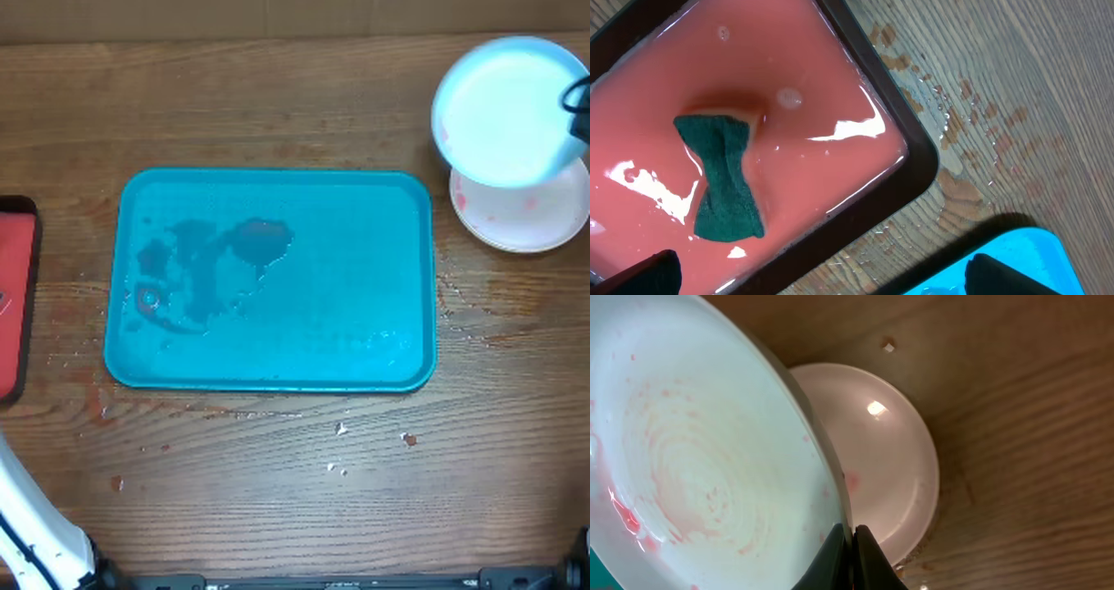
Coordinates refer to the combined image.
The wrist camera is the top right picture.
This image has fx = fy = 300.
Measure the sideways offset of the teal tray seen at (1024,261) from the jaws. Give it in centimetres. 19.4 centimetres to the right, roughly.
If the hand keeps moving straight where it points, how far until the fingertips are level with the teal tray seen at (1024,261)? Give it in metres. About 0.141 metres along the axis.
